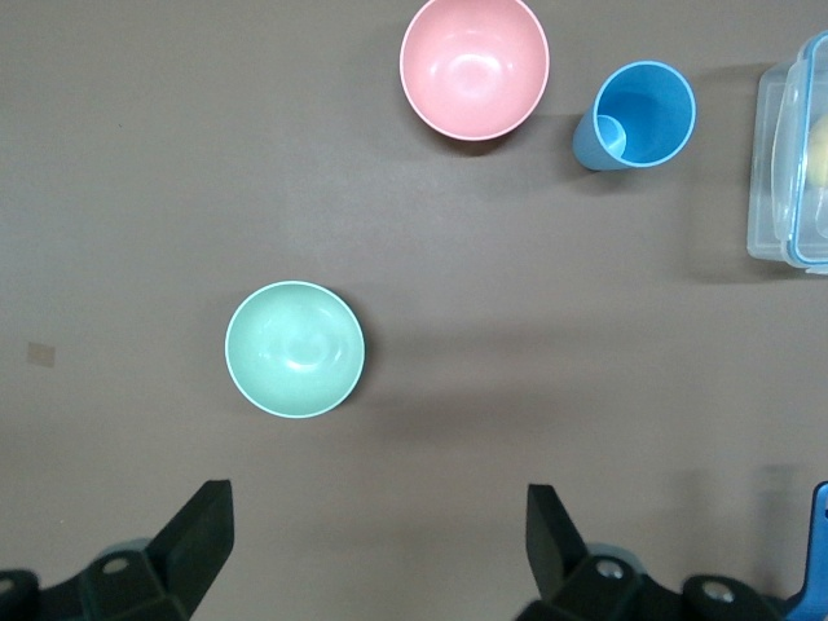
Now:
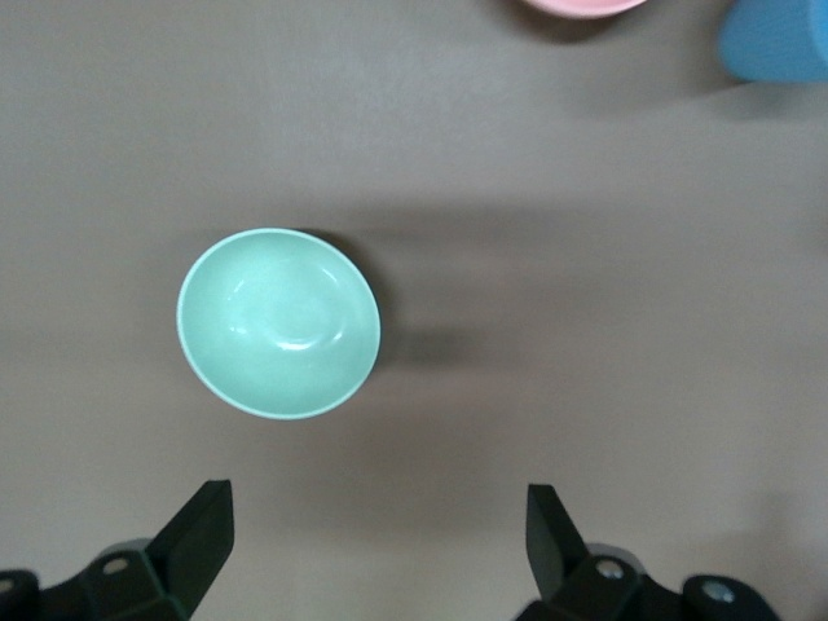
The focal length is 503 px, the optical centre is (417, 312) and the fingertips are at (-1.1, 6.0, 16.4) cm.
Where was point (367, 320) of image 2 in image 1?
[356, 344]
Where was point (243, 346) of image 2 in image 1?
[269, 367]
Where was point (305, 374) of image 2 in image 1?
[312, 386]
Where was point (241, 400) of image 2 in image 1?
[266, 404]
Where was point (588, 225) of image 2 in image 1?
[508, 271]
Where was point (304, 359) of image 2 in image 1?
[311, 376]
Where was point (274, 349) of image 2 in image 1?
[290, 370]
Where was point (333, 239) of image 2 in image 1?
[331, 290]
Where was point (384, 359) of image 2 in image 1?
[370, 377]
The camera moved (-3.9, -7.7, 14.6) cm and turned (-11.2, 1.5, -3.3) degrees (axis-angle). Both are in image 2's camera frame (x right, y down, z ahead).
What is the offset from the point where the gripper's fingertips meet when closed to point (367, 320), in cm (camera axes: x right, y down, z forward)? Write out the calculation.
Same point in image 1: (356, 344)
Lens distortion: small
With the camera's turn undone = (356, 344) rotated by (11.2, -1.5, 3.3) degrees = (343, 241)
Shift in y = 241 - 320 = -79 px
Pixels from centre = 241 - 312 = -71 px
Depth = (focal length × move down - pixels from centre × move ahead) / shift = (503 × (-7.7) - (-71) × 14.6) / (-79) = (-3873.1 - (-1036.6)) / (-79) = -2836.5 / (-79) = 35.9 cm
Right of the camera = (x - centre x) × depth / focal length = (367 - 417) × 35.9 / 503 = -3.6 cm
Down from the camera = (y - centre y) × depth / focal length = (320 - 312) × 35.9 / 503 = 0.6 cm
Offset = (right, down, depth) - fingertips = (-3.6, 0.6, 35.9) - (-1.1, 6.0, 16.4) = (-2.5, -5.4, 19.5) cm
If I closed now, would that point be between the fingertips? no
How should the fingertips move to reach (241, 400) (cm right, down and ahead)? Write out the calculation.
Same point in image 1: (266, 404)
Lens distortion: small
With the camera's turn undone = (266, 404) rotated by (11.2, -1.5, 3.3) degrees = (252, 296)
Shift in y = 296 - 400 = -104 px
Pixels from centre = 296 - 312 = -16 px
Depth = (focal length × move down - pixels from centre × move ahead) / shift = (503 × (-7.7) - (-16) × 14.6) / (-104) = (-3873.1 - (-233.6)) / (-104) = -3639.5 / (-104) = 35.0 cm
Right of the camera = (x - centre x) × depth / focal length = (241 - 417) × 35.0 / 503 = -12.2 cm
Down from the camera = (y - centre y) × depth / focal length = (400 - 312) × 35.0 / 503 = 6.1 cm
Offset = (right, down, depth) - fingertips = (-12.2, 6.1, 35.0) - (-1.1, 6.0, 16.4) = (-11.1, 0.1, 18.6) cm
If I closed now, would that point be between the fingertips? no
